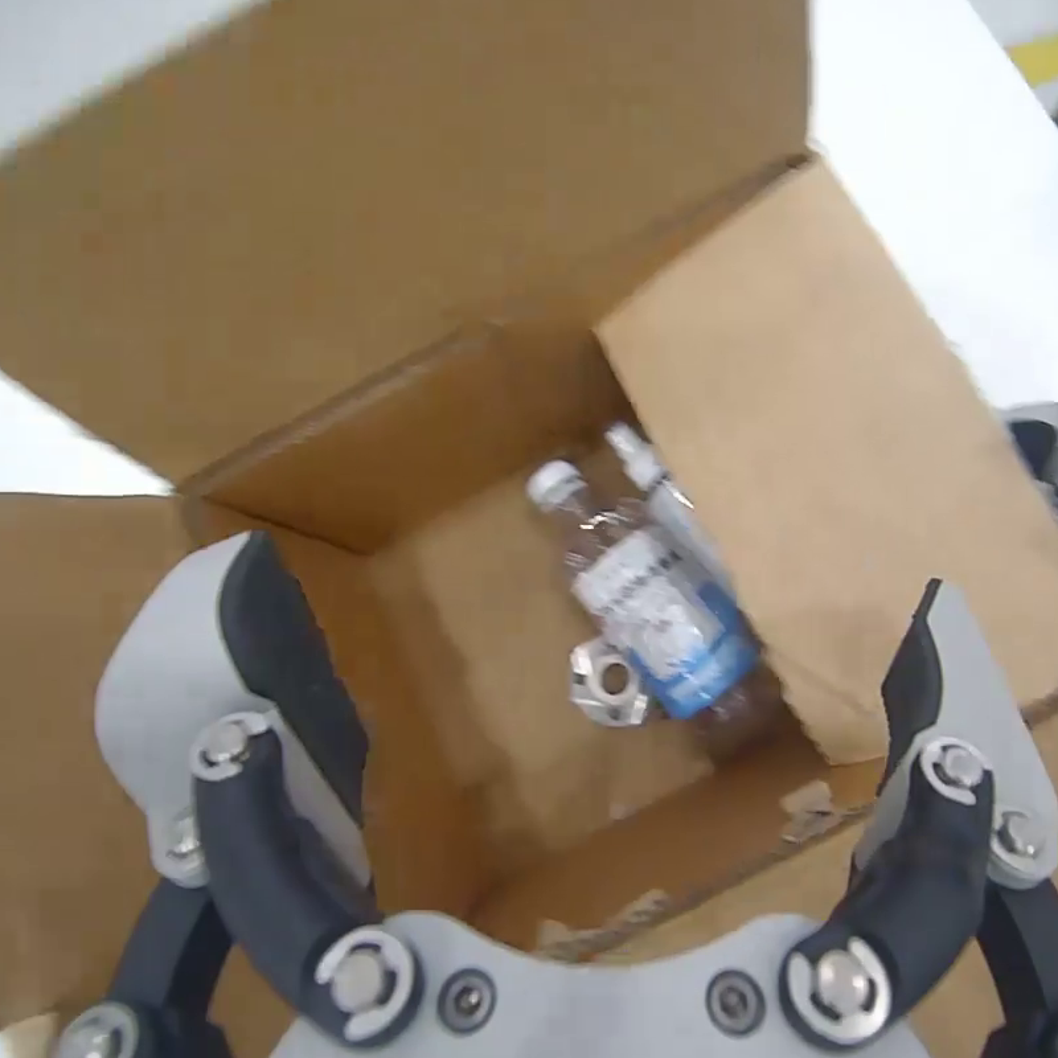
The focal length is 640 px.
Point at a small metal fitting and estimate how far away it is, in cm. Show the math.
Pixel: (605, 689)
Endpoints: (575, 648), (632, 727)
Size in pixels = sqrt((632 - 575)^2 + (727 - 648)^2) = 97 px
Real size: about 5.6 cm
Depth = focal length * real size / size in pixels = 640 * 5.6 / 97 = 36.9 cm
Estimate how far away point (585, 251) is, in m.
0.253
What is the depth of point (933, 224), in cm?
41.8
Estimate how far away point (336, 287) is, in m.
0.216
